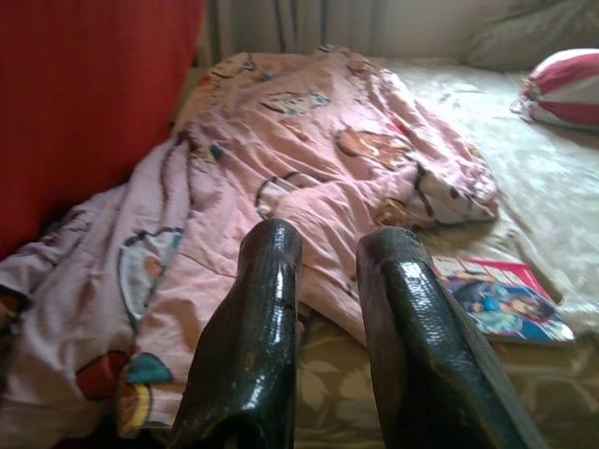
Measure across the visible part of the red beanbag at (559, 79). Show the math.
Physical size ≈ 19.1 cm
Opposite edges: (559, 52), (559, 123)
Apparent size = 123 - 52 = 71 px
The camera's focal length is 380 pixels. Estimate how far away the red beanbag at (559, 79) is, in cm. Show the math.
Distance = focal length * physical size / apparent size = 380 * 19.1 / 71 = 102.2 cm
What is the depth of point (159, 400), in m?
0.404
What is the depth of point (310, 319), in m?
0.485
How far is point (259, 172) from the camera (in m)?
0.767
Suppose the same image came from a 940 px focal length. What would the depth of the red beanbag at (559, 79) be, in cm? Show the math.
Distance = focal length * physical size / apparent size = 940 * 19.1 / 71 = 252.9 cm
